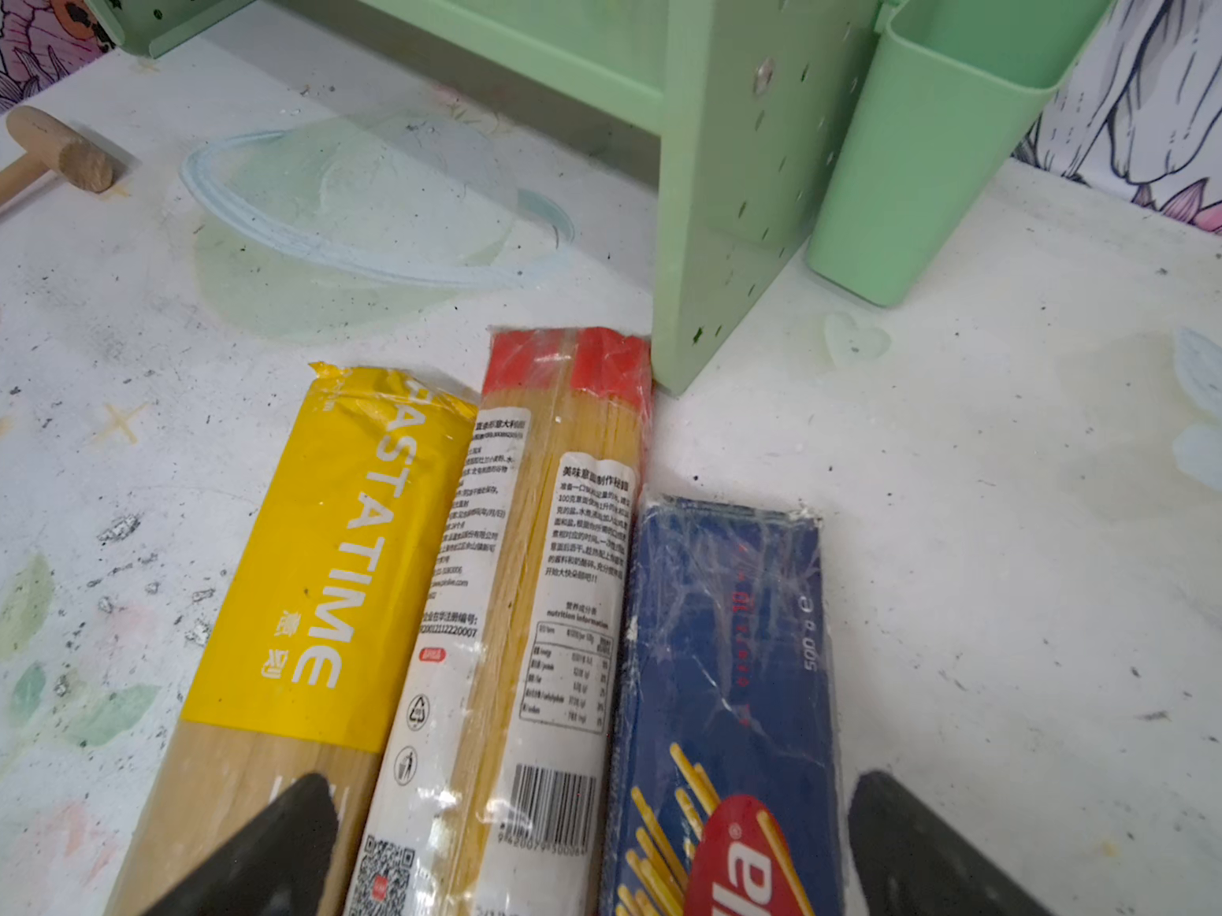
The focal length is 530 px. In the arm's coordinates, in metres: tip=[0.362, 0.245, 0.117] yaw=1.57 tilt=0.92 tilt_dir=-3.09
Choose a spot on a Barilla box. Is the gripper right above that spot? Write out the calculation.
Barilla box: pixel (725, 854)
Going straight down, the gripper lands at: (603, 790)
Error right in the picture ≈ 0.034 m
Error up in the picture ≈ -0.015 m
Picture right, in the arm's axes = (cos(yaw), sin(yaw)) = (cos(1.57), sin(1.57)) = (0.001, 1.000)
Picture up, in the arm's axes = (-sin(yaw), cos(yaw)) = (-1.000, 0.001)
Move = error right × picture right + error up × picture up = 0.034 × (0.001, 1.000) + (-0.015) × (-1.000, 0.001) = (0.015, 0.034) m
Target = tip + move = (0.362, 0.245) + (0.015, 0.034) = (0.377, 0.279) m
Length of the move = √(0.015² + 0.034²) = 0.037 m
Lined up (within 0.02 m)? 0.037 ≥ 0.02, so no
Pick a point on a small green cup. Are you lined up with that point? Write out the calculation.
Small green cup: pixel (930, 109)
Going straight down, the gripper lands at: (603, 790)
Error right in the picture ≈ 0.125 m
Error up in the picture ≈ 0.205 m
Picture right, in the arm's axes = (cos(yaw), sin(yaw)) = (cos(1.57), sin(1.57)) = (0.001, 1.000)
Picture up, in the arm's axes = (-sin(yaw), cos(yaw)) = (-1.000, 0.001)
Move = error right × picture right + error up × picture up = 0.125 × (0.001, 1.000) + 0.205 × (-1.000, 0.001) = (-0.205, 0.125) m
Target = tip + move = (0.362, 0.245) + (-0.205, 0.125) = (0.157, 0.370) m
Length of the move = √((-0.205)² + 0.125²) = 0.240 m
Lined up (within 0.02 m)? 0.240 ≥ 0.02, so no
